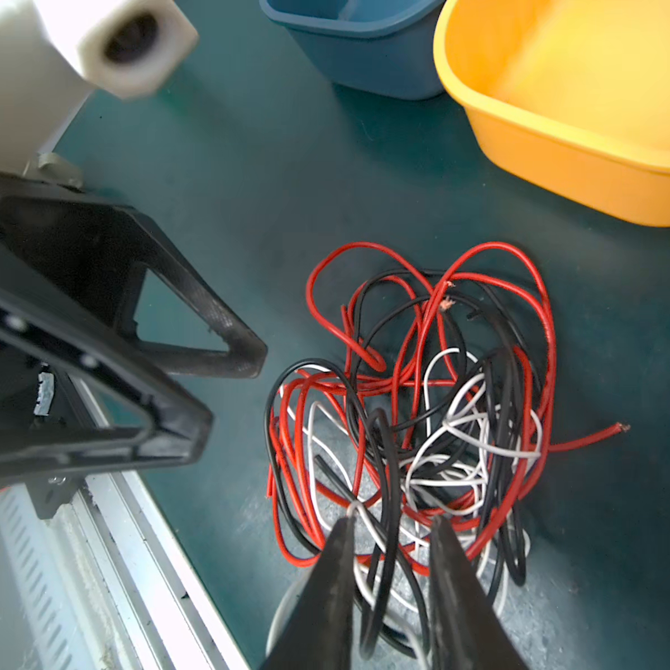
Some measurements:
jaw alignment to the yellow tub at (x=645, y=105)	right: 14.0 cm / up: 9.7 cm
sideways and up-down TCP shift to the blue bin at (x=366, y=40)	left: 1.1 cm / up: 13.0 cm
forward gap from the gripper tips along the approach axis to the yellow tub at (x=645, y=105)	16.9 cm
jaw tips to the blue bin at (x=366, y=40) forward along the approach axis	20.6 cm
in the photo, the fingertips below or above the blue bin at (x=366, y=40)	below
